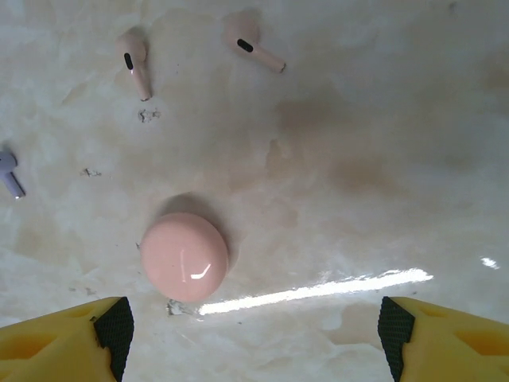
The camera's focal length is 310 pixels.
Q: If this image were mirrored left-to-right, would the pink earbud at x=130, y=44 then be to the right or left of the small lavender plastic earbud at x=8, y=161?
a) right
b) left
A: b)
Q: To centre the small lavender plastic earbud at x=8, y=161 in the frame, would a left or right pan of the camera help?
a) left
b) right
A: a)
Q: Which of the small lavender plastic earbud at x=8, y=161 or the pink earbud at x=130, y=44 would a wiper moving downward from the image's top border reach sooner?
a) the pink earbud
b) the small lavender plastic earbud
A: a)
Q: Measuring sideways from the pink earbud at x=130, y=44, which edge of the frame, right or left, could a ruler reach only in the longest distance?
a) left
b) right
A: b)
